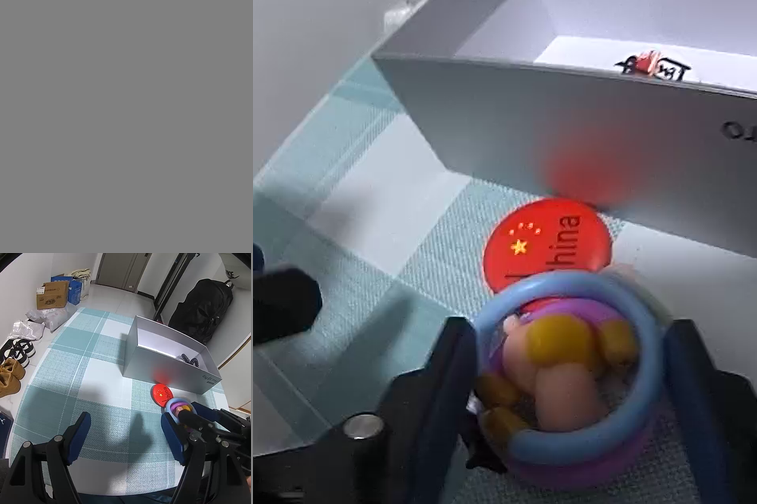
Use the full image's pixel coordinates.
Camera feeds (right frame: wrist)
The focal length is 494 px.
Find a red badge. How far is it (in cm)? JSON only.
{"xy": [547, 248], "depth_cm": 15.5}
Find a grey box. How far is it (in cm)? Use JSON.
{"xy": [718, 160], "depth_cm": 11.3}
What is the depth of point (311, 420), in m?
0.145
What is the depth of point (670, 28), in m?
0.201
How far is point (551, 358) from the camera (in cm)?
11.4
